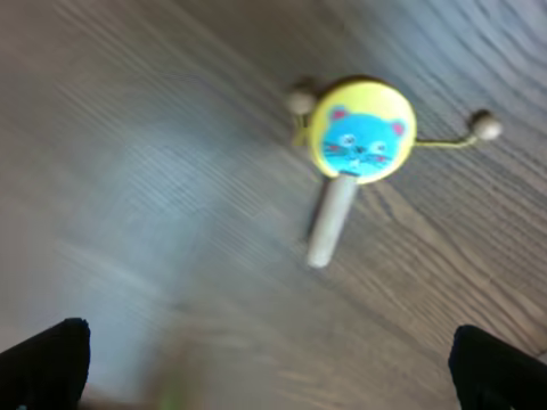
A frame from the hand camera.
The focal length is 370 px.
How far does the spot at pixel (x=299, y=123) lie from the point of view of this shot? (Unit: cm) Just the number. 18.4
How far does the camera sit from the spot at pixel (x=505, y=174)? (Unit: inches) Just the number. 7.5
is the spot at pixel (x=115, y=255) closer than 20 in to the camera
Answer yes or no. Yes.
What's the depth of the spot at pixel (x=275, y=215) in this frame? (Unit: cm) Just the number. 21.7
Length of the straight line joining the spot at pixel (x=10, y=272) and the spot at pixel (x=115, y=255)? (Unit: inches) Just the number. 3.4
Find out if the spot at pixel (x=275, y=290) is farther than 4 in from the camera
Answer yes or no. Yes.
